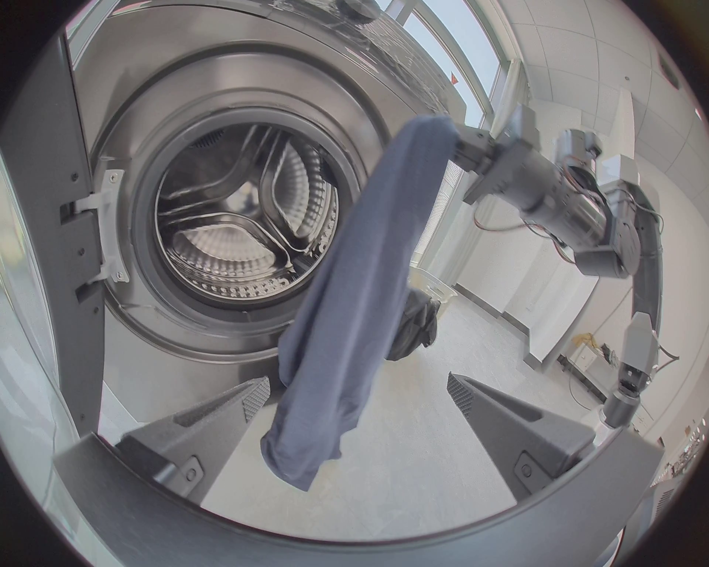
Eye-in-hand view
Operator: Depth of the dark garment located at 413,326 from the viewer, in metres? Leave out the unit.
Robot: 0.607
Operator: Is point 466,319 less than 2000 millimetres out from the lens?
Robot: yes
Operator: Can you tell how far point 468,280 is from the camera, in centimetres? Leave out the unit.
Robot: 214.2
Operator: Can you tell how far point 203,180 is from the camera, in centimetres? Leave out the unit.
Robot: 34.0
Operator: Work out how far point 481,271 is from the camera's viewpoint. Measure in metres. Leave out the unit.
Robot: 2.015
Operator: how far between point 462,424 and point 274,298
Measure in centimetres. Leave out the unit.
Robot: 80.6
